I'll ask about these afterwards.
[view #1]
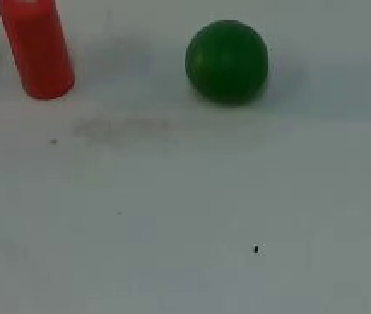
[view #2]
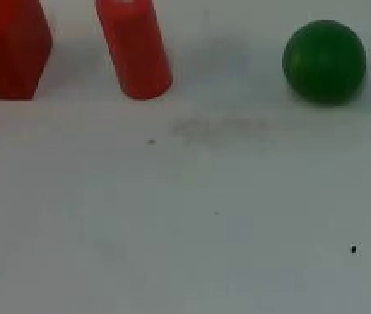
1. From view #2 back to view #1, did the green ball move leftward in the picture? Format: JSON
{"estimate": "yes"}
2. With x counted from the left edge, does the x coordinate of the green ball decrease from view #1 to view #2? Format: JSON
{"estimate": "no"}
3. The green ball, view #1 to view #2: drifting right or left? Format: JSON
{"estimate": "right"}
